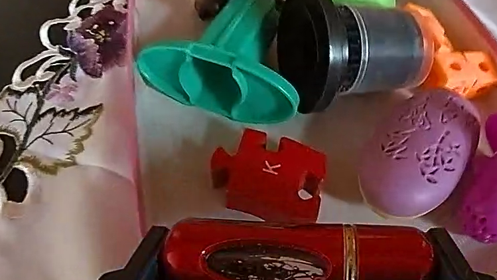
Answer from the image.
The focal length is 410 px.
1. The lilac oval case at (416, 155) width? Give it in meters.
About 0.042 m.
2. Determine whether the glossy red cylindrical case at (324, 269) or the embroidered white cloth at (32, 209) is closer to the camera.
The glossy red cylindrical case.
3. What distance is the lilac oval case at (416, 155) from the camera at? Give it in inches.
About 6.1 in.
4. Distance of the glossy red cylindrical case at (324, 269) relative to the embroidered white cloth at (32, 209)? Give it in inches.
About 5.5 in.
